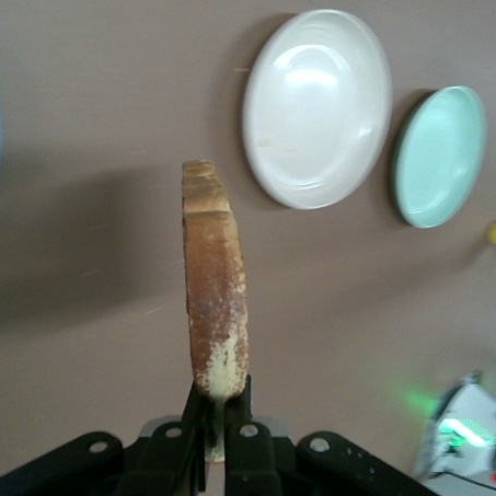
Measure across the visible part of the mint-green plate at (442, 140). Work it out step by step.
Actual size ≈ 19.9 cm
Edges: (427, 227), (451, 87)
Size in pixels = √((451 - 427)² + (227 - 87)²) = 142 px
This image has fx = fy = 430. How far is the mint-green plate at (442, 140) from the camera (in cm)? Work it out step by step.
Distance from the camera = focal length × actual size / size in pixels = 430 × 19.9 / 142 = 60.3 cm
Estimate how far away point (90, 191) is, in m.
0.351
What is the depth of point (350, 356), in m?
0.657
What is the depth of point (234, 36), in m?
0.385
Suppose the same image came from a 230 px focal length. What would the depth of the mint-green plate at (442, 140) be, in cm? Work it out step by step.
Distance from the camera = focal length × actual size / size in pixels = 230 × 19.9 / 142 = 32.2 cm
